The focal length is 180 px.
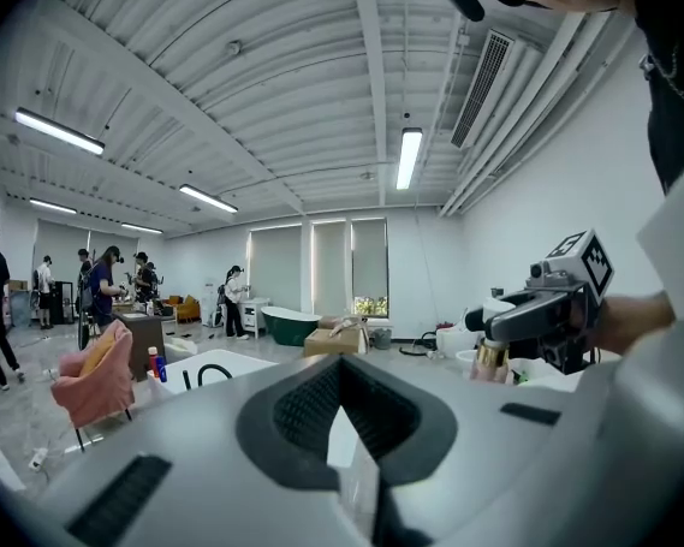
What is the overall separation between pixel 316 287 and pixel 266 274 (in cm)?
133.9

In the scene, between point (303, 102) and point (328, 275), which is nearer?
point (303, 102)

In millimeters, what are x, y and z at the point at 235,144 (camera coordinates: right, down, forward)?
(-1264, -1523, 1670)

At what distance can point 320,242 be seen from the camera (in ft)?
13.18

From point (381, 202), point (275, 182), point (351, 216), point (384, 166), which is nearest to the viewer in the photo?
point (384, 166)

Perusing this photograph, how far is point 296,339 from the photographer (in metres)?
3.16

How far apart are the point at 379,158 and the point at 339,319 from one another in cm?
251.5

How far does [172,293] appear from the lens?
484.1 centimetres

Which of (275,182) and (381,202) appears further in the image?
(381,202)

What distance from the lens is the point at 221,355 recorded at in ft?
4.79

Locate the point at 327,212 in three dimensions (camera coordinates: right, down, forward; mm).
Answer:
(-323, -1384, 3933)

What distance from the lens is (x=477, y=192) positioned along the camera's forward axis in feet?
8.01

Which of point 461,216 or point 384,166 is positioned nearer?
point 384,166

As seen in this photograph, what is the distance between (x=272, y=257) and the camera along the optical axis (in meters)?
4.20

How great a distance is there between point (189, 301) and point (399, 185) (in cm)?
613.8

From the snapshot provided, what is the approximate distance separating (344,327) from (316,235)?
2436mm

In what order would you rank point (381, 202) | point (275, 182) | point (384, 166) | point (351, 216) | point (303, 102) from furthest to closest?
point (351, 216) > point (381, 202) > point (275, 182) > point (384, 166) > point (303, 102)

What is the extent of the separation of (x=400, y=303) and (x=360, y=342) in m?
1.66

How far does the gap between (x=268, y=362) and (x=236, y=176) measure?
2.75 metres

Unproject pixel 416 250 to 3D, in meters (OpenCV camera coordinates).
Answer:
(1.494, -0.453, 3.466)

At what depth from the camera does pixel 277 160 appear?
2182mm

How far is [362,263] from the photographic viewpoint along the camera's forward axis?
12.545 ft

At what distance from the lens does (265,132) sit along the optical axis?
1639 mm
